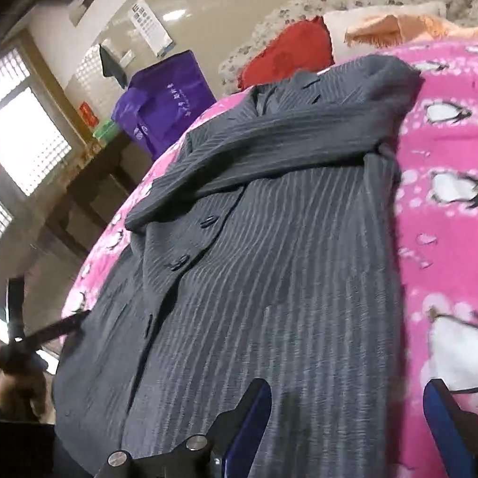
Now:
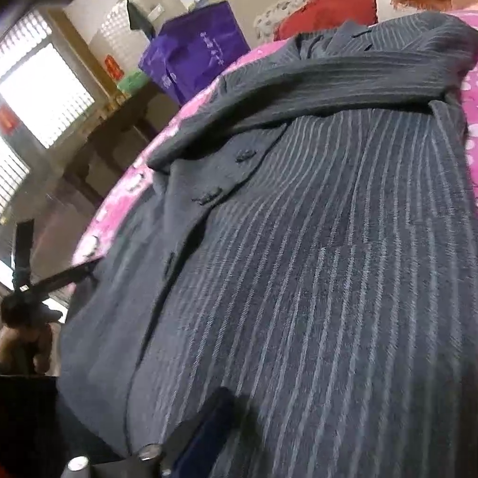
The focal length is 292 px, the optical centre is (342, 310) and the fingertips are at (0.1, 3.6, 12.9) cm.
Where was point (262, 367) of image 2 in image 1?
[222, 405]
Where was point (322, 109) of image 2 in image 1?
[273, 172]
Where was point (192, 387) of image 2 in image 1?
[169, 424]
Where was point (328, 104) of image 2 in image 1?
[276, 167]
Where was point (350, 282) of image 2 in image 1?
[288, 334]
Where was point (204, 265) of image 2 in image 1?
[177, 326]
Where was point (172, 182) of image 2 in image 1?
[148, 245]
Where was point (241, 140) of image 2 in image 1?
[205, 204]
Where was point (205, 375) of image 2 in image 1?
[178, 413]
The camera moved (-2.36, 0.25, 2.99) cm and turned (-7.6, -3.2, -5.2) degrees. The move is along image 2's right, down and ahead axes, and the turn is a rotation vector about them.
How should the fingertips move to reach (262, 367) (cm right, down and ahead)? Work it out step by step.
Same point in image 1: (222, 405)
Lens distortion: too large to triangulate
Depth ≈ 11.3 cm
Right of the camera = (x - centre x) · depth / focal length = (262 - 342) · 11.3 / 292 = -3.1 cm
Down from the camera = (y - centre y) · depth / focal length = (367 - 310) · 11.3 / 292 = 2.2 cm
Offset = (right, down, depth) - fingertips = (-3.1, 2.2, 11.3) - (0.1, 3.6, 12.9) = (-3.2, -1.4, -1.6) cm
Would closing now pinch that exact spot? maybe
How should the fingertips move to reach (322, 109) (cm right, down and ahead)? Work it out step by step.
Same point in image 1: (273, 172)
Lens distortion: too large to triangulate
Depth ≈ 21.6 cm
Right of the camera ≈ -1.8 cm
Down from the camera ≈ -18.1 cm
Offset = (right, down, depth) - fingertips = (-1.8, -18.1, 21.6) - (0.1, 3.6, 12.9) = (-1.9, -21.7, 8.7) cm
Would closing now pinch that exact spot? no
